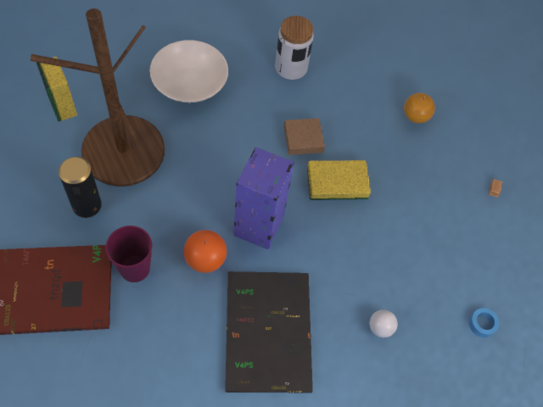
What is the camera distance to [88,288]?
1183 mm

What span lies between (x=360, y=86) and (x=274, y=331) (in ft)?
1.86

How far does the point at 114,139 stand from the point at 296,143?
13.57 inches

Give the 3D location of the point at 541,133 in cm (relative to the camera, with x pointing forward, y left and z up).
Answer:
(142.3, -55.9, 14.5)

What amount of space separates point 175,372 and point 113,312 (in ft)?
0.49

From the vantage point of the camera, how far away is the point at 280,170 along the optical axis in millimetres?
1109

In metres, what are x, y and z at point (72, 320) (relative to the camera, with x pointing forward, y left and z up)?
(1.155, 0.333, -0.195)

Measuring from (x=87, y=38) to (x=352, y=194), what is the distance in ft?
2.14

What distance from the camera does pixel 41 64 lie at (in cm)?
118.8

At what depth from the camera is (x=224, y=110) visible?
139.4 cm

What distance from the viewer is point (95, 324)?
3.787 feet

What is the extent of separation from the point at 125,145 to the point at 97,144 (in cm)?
6.3

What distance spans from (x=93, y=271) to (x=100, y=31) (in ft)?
1.36

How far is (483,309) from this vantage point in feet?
3.97

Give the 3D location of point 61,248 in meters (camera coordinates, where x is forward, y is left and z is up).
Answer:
(1.214, 0.369, -0.080)

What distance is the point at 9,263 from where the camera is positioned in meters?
1.19

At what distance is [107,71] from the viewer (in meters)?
1.10

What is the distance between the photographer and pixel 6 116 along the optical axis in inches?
53.15
